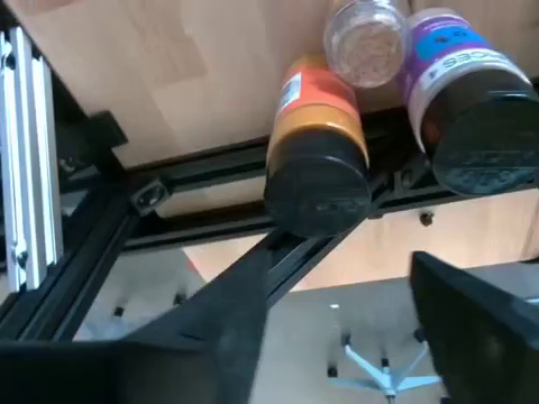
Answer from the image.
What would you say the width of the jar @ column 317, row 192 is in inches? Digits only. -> 1.7
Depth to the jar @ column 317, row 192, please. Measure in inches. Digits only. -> 6.0
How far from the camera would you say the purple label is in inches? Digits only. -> 6.6
